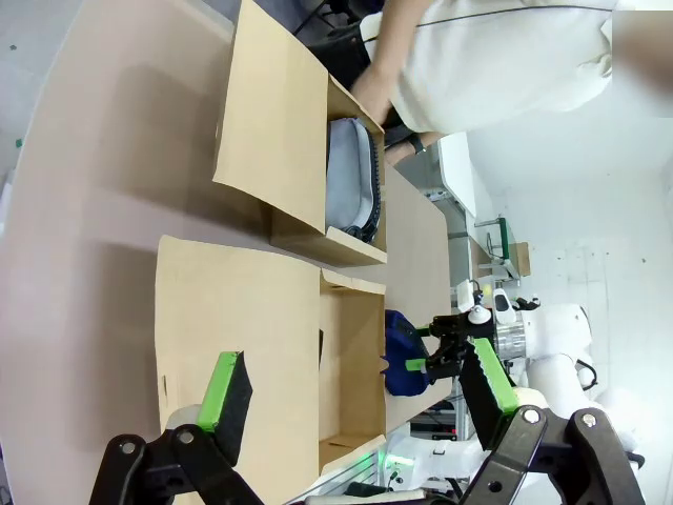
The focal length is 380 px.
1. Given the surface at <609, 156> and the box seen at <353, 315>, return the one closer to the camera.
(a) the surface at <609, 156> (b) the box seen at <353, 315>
(b)
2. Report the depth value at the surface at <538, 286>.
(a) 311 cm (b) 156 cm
(a)
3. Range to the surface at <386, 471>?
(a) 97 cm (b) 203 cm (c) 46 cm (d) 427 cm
(a)
